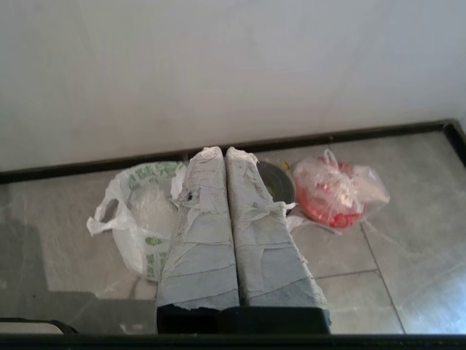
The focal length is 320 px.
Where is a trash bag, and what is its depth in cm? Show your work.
Position in the image: (342, 193)
Edges: (301, 206), (372, 169)
Apparent size = √((372 − 301)² + (206 − 169)²) = 80 px
True size ≈ 19.3 cm
Depth = focal length × true size / apparent size = 320 × 19.3 / 80 = 77.2 cm
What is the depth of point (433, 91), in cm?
78.3
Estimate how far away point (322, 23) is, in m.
0.57
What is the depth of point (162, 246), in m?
0.61
